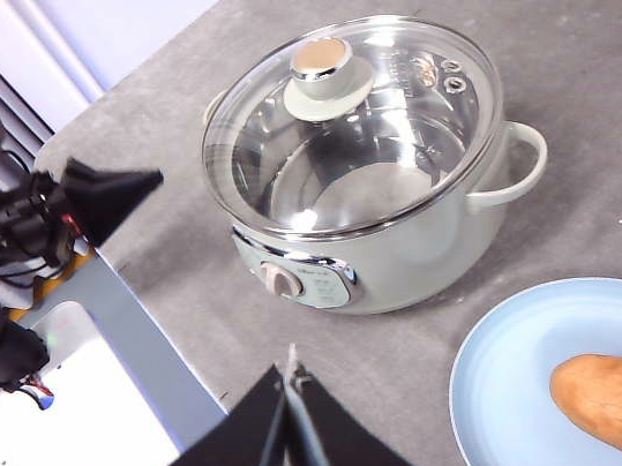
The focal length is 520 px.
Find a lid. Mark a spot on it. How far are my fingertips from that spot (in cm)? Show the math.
Where the fingertips would meet: at (287, 375), depth ≈ 13.4 cm
Lid: at (388, 150), depth ≈ 51.8 cm
Forward = object depth - fingertip depth = 51.8 - 13.4 = 38.4 cm
Right of the fingertips ≈ 10.0 cm
Down from the fingertips ≈ -15.0 cm
Straight-line distance = sqrt(forward^2 + right^2 + down^2) = sqrt(38.4^2 + 10.0^2 + (-15.0)^2) = 42.4 cm
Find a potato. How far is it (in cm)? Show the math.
Pixel: (600, 391)
Edge pixels: (599, 355), (599, 438)
Apparent span = 438 - 355 = 83 px
Real span ≈ 5.3 cm
Depth = focal length * real span / apparent span = 520 * 5.3 / 83 = 33.2 cm
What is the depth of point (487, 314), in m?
0.407
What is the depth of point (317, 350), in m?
0.469
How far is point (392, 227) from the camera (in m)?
0.352
